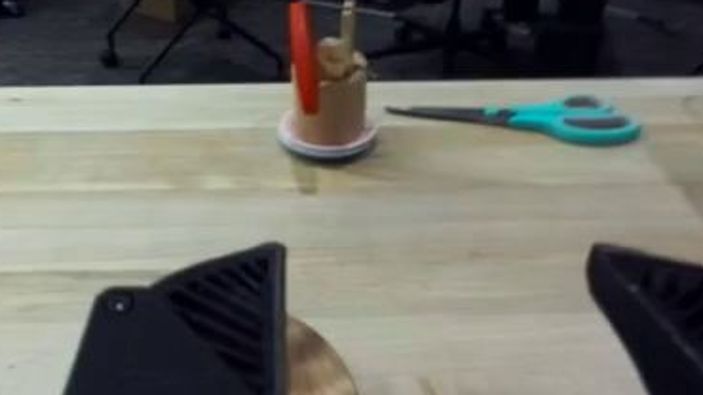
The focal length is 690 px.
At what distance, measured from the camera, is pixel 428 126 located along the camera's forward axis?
1.999ft

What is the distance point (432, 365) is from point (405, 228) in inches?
4.85

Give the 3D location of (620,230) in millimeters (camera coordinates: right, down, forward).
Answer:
(185, 23, 499)

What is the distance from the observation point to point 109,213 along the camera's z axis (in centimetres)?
48.5

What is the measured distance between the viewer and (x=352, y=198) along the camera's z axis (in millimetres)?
515

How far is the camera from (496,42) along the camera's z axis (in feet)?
9.512

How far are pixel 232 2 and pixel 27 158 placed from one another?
117.16 inches

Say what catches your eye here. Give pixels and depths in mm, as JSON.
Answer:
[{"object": "spoon", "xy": [322, 394], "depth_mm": 344}]

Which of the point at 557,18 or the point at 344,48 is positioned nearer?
the point at 344,48

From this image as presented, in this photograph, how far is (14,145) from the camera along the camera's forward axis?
0.555 meters

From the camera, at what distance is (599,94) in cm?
67.1

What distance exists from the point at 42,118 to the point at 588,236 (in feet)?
1.498

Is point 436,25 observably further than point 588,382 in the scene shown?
Yes

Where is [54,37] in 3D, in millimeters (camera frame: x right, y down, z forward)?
(-1310, -709, 2946)

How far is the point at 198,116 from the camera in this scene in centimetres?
60.6

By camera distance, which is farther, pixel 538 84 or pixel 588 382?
pixel 538 84

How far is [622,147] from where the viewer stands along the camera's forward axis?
592 mm

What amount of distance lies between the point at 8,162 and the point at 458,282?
0.362 m
